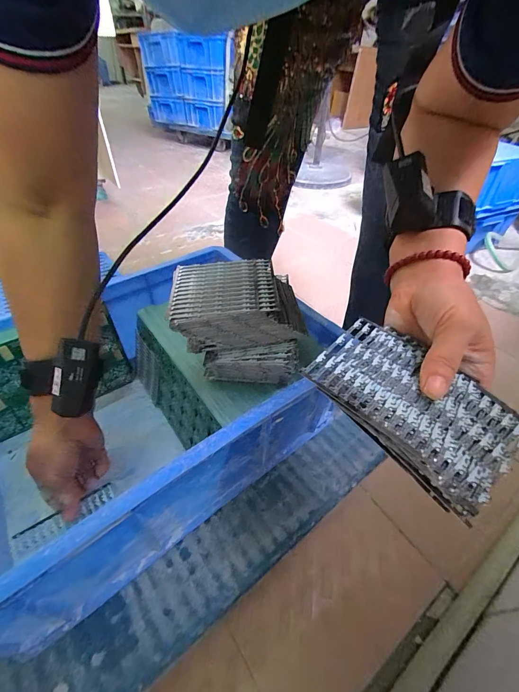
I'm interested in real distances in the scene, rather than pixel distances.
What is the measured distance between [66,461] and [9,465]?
0.190 metres

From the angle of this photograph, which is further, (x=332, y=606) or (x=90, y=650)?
(x=332, y=606)

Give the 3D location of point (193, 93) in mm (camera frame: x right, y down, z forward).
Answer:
(-439, -1680, 2025)

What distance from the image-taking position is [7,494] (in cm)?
38.6

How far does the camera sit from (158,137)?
7.315 ft

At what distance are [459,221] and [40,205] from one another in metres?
0.356

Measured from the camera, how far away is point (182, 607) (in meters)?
0.332

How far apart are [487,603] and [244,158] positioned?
761 mm

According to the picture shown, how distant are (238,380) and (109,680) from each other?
0.315m

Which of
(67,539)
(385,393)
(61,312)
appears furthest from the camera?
(61,312)

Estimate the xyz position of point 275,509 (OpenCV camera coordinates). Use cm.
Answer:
(2.1, 21.7, 40.4)

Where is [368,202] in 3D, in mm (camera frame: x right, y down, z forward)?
(153, -201, 428)

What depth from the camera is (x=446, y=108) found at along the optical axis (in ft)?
0.901

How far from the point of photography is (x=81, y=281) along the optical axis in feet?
0.998

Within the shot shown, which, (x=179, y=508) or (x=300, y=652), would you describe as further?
(x=300, y=652)

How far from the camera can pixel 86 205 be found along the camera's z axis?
293mm

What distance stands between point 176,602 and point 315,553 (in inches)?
9.34

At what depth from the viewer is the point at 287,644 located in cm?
41.6

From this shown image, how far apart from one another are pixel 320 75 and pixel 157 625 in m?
0.736

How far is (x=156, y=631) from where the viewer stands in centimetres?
31.9

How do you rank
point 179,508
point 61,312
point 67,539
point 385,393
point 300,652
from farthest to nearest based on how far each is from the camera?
1. point 300,652
2. point 179,508
3. point 61,312
4. point 67,539
5. point 385,393

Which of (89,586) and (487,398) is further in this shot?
(89,586)

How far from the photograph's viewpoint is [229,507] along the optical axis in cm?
40.3
